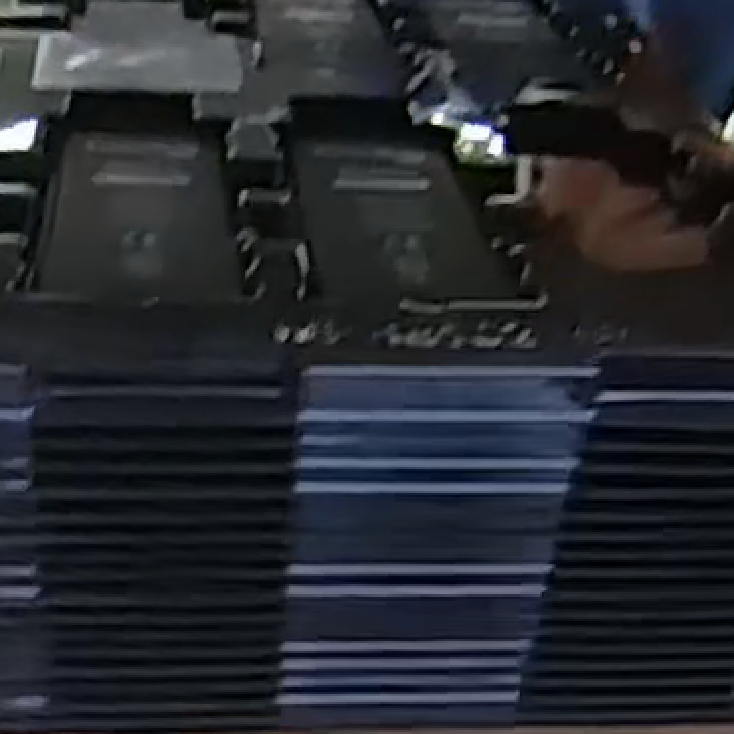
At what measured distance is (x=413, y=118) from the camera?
37.9cm

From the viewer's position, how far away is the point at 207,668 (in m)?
0.288

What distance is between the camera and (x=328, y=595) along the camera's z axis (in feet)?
0.924

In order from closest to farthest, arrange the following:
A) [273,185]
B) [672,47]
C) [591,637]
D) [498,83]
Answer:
[591,637]
[273,185]
[498,83]
[672,47]

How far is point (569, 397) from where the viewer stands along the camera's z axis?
10.52 inches

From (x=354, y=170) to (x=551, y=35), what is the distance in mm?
145

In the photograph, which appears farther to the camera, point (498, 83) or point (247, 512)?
point (498, 83)

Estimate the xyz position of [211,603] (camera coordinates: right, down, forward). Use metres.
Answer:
(-0.035, 0.053, 0.279)

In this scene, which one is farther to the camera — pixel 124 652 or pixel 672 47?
pixel 672 47

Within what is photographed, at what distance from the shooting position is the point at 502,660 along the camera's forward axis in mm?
300

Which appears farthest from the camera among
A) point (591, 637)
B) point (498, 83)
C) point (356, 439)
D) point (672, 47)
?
point (672, 47)

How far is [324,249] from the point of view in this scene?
304 mm

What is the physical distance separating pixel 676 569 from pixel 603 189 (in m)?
0.107

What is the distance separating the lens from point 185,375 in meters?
0.255

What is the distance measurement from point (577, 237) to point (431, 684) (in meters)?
0.115

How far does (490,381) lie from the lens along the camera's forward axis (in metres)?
0.266

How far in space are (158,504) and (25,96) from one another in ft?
0.503

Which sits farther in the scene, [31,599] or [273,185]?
[273,185]

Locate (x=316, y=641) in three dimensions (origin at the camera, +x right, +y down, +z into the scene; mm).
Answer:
(-12, 63, 287)

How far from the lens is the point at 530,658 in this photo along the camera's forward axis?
30.0 centimetres

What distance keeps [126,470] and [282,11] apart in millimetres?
255

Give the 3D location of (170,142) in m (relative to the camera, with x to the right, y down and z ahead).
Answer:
(-0.054, -0.060, 0.353)
